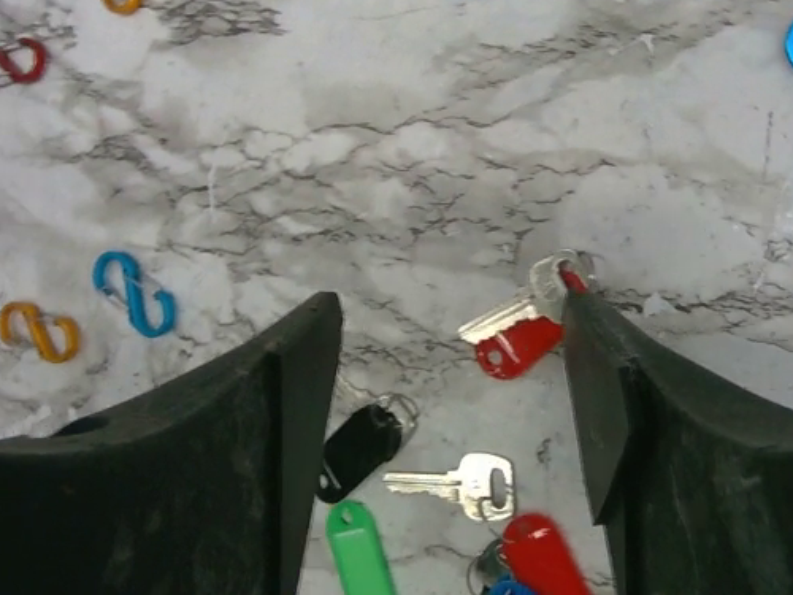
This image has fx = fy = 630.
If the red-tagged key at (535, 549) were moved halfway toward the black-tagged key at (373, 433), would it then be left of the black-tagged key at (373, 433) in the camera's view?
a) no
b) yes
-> a) no
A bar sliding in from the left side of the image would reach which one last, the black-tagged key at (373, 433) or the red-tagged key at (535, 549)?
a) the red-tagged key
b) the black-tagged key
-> a) the red-tagged key
